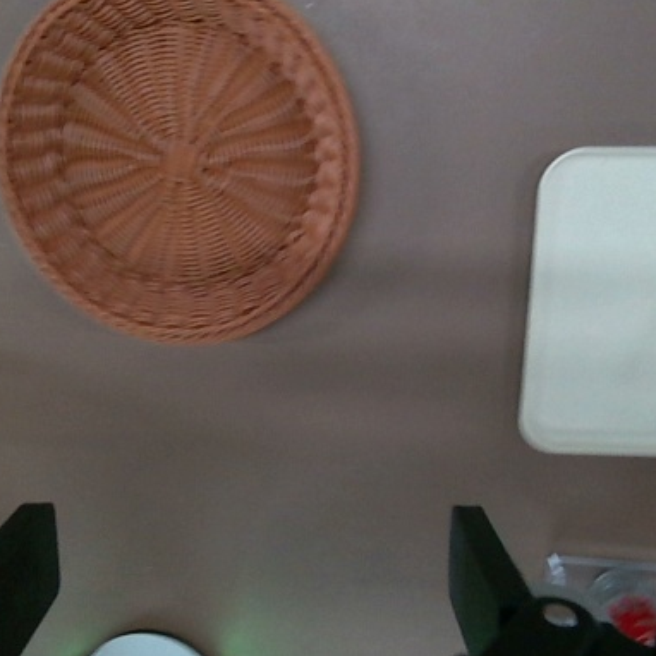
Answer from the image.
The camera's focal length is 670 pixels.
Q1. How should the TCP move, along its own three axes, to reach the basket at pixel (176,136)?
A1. 9.5 cm to the left / 12.2 cm up / 41.0 cm forward

